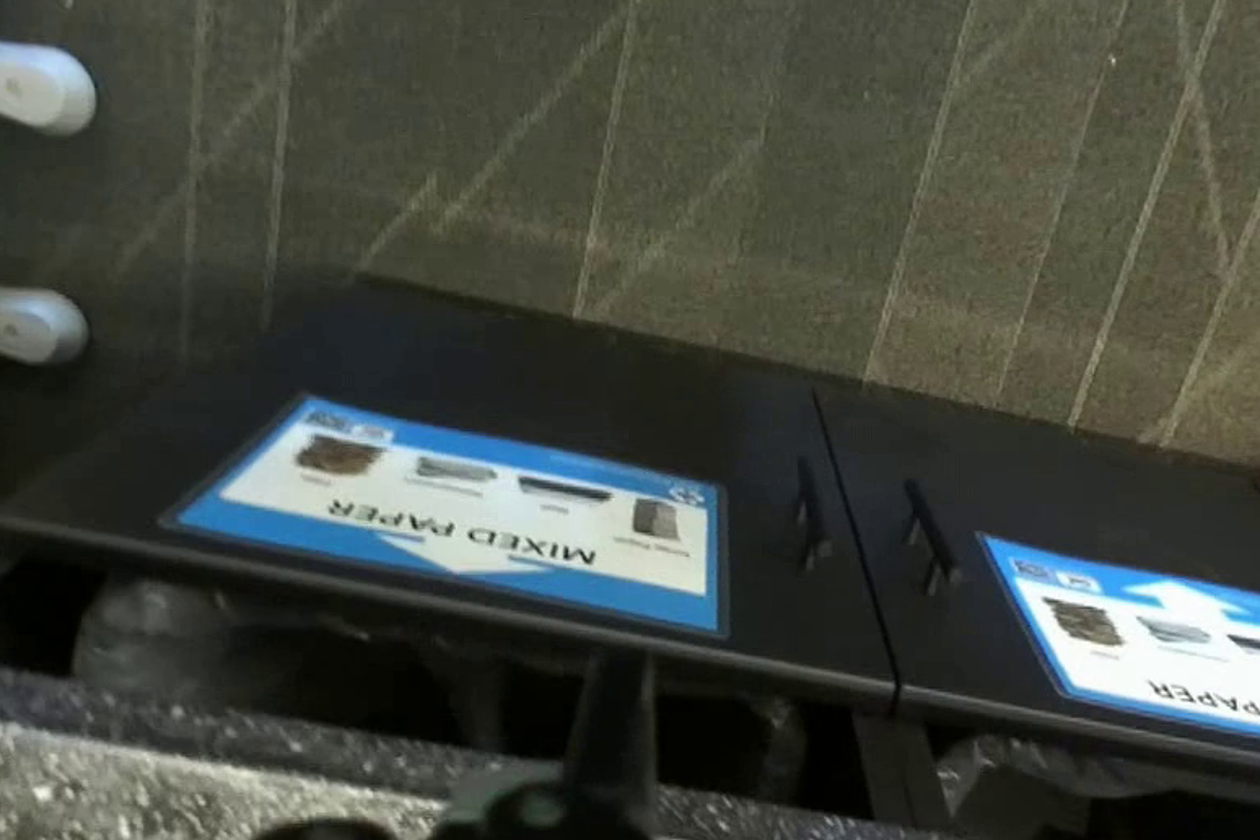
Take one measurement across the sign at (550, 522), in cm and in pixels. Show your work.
Physical span ≈ 28.1 cm
Edges: (239, 462), (722, 556)
Span in the image = sqrt((722 - 239)^2 + (556 - 462)^2) = 492 px
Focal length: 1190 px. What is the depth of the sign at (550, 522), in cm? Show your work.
Distance = focal length * physical span / span in the image = 1190 * 28.1 / 492 = 68.0 cm
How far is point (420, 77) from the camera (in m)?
1.143
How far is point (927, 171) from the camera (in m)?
1.180
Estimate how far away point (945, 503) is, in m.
0.919
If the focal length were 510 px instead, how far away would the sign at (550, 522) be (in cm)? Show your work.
Distance = focal length * physical span / span in the image = 510 * 28.1 / 492 = 29.1 cm
